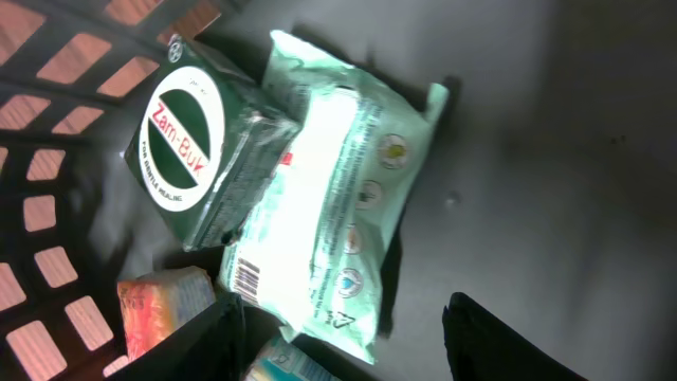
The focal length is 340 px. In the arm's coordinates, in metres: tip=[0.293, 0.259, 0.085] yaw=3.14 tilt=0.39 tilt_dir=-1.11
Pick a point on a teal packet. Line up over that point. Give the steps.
Teal packet: at (334, 268)
Going straight down, the gripper lands at: (357, 265)
Error right in the image ≈ -0.009 m
Error up in the image ≈ -0.001 m
Image right, in the arm's axes = (cos(yaw), sin(yaw)) = (cos(3.14), sin(3.14)) = (-1.000, 0.002)
Image up, in the arm's axes = (-sin(yaw), cos(yaw)) = (-0.002, -1.000)
Move = error right · image right + error up · image up = -0.009 · (-1.000, 0.002) + (-0.001) · (-0.002, -1.000) = (0.009, 0.001) m
New position = tip + move = (0.293, 0.259) + (0.009, 0.001) = (0.302, 0.260) m
Distance to move = √(0.009² + 0.001²) = 0.009 m
Lined up before the move (within 0.02 m)? 0.009 < 0.02, so yes
